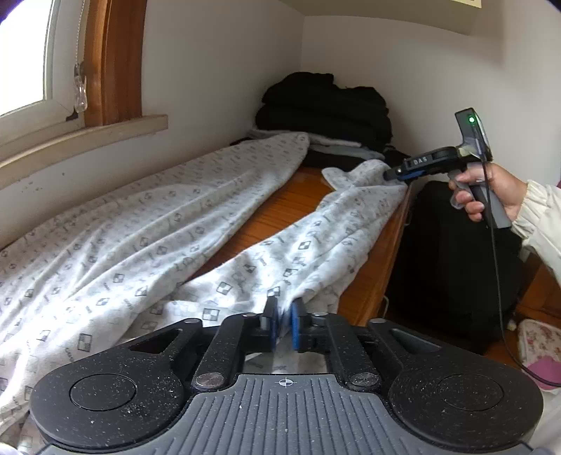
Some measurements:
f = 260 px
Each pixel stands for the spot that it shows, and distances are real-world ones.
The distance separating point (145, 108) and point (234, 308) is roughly 40.1 cm.
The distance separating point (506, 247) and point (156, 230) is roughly 74.2 cm.
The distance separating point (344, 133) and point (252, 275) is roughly 46.8 cm.
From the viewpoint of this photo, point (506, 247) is 48.9 cm away.
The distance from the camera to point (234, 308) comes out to 17.1 cm.
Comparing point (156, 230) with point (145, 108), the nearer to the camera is point (156, 230).
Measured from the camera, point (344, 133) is 55.6 cm away.
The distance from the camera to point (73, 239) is 23.9 cm.
